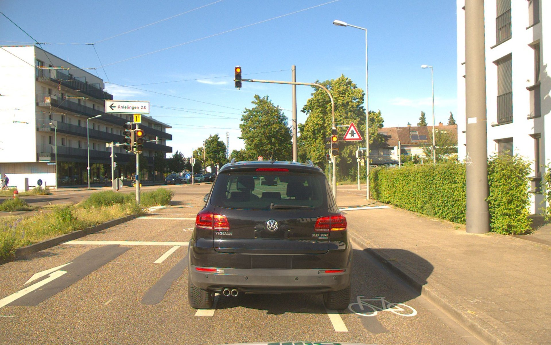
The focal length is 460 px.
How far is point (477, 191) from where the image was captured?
10767mm

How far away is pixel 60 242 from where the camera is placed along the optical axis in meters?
9.89

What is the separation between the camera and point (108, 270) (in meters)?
7.27

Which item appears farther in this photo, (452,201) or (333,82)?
(333,82)

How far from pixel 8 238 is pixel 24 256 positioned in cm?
94

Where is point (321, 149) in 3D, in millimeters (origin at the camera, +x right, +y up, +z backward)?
(4402, 2008, -49400)

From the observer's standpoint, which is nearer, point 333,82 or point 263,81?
point 263,81

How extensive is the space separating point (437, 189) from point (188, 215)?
873cm

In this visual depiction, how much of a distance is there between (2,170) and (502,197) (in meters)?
61.1

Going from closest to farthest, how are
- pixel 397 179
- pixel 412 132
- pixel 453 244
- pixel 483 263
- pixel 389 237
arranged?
pixel 483 263
pixel 453 244
pixel 389 237
pixel 397 179
pixel 412 132

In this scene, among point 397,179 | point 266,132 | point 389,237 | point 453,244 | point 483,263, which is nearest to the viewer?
point 483,263

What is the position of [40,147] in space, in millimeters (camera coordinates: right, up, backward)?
(-29051, 2594, -56201)

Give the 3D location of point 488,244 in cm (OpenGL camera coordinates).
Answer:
(407, -139, -903)

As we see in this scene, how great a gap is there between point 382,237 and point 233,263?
6.52 meters

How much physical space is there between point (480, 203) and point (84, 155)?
62.7 m

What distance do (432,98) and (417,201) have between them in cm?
1730

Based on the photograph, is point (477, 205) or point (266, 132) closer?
point (477, 205)

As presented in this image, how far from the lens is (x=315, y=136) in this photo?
166 feet

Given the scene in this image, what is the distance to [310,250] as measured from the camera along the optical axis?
466 cm

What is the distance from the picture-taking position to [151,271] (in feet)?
24.0

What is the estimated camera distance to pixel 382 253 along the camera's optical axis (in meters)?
8.60

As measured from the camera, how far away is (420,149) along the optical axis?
72.5m

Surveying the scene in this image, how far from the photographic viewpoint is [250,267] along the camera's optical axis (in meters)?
4.63
